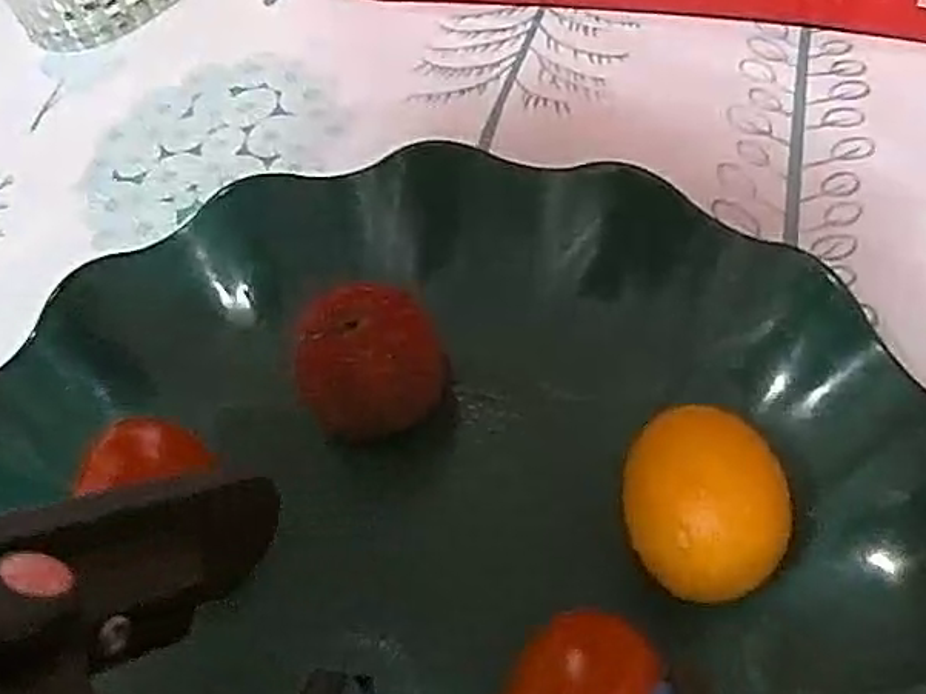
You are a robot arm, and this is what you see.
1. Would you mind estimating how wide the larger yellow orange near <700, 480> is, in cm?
3.0 centimetres
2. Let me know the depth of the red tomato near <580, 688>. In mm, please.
151 millimetres
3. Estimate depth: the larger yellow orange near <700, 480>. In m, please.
0.162 metres
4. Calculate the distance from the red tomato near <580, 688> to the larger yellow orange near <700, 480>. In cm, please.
4.2 centimetres
